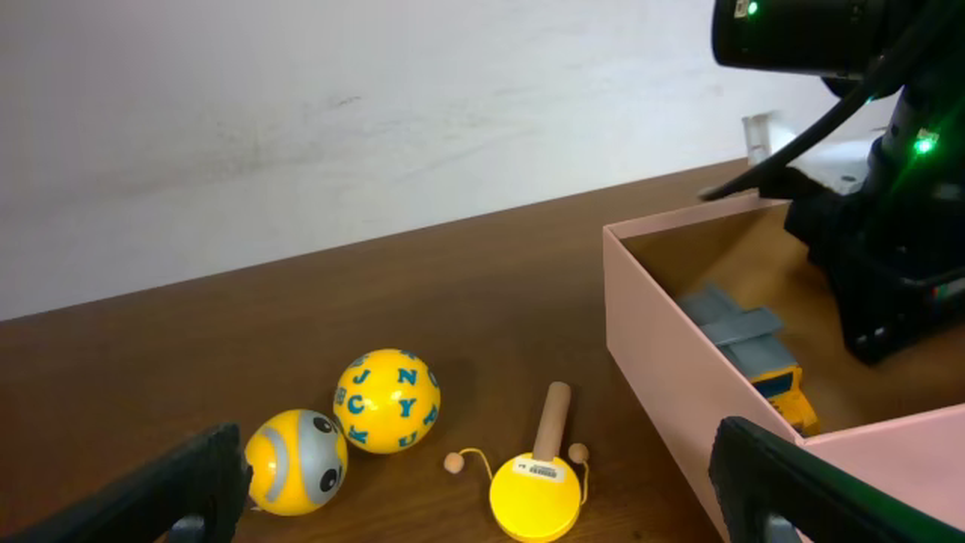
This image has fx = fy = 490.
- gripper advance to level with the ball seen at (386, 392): 15 cm
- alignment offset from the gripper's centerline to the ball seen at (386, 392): 6 cm left, 11 cm down
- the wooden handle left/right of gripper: right
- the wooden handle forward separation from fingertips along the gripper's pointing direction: 18 cm
